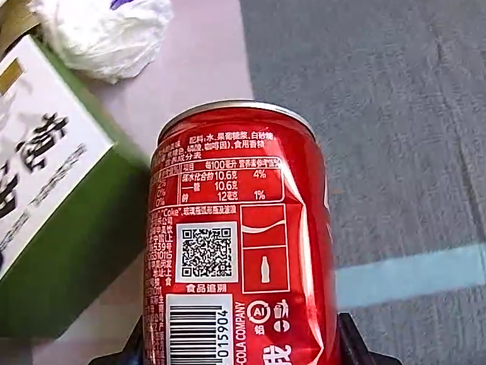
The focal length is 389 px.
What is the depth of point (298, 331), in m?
0.086
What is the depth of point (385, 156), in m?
0.147
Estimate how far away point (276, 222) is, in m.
0.093
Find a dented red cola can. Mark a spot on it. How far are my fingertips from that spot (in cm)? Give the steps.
Where the fingertips would meet: pixel (248, 334), depth: about 12.9 cm
Dented red cola can: pixel (245, 262), depth: about 8.9 cm
Forward = object depth - fingertip depth = 8.9 - 12.9 = -4.0 cm
Right of the fingertips: about -0.1 cm
Down from the fingertips: about -2.8 cm
Straight-line distance = sqrt(forward^2 + right^2 + down^2) = sqrt((-4.0)^2 + (-0.1)^2 + (-2.8)^2) = 4.9 cm
